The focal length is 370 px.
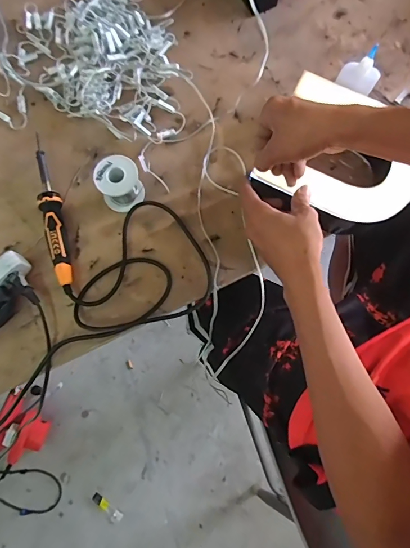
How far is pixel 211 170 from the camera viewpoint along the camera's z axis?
505mm

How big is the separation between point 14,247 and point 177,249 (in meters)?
0.214

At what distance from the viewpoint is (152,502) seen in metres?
1.104

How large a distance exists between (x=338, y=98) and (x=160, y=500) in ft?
3.770

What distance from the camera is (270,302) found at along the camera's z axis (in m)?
0.489

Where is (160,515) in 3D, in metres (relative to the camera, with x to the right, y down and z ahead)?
(-0.132, 0.712, 1.095)

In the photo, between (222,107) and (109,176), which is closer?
(109,176)

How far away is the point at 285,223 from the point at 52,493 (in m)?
1.150

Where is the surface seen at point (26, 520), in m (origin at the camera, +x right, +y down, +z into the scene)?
(-0.525, 0.723, 1.079)

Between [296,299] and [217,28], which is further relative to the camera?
[217,28]

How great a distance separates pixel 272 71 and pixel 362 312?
370 mm

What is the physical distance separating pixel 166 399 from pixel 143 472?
219mm

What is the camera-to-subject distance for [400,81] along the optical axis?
53.1 centimetres

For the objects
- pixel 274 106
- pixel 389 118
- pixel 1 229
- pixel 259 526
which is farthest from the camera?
pixel 259 526

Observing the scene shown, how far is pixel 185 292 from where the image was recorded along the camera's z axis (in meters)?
0.469

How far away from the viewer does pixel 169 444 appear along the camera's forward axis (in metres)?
1.132

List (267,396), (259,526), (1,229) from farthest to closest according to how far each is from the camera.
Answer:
1. (259,526)
2. (1,229)
3. (267,396)

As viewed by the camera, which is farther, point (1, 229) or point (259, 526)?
point (259, 526)

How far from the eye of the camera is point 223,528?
1.105m

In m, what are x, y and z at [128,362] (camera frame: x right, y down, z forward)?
(-0.249, 0.286, 1.189)

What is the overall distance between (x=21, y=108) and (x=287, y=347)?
49.2cm

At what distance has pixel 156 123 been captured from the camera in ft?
1.707

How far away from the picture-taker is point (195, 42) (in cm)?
54.5
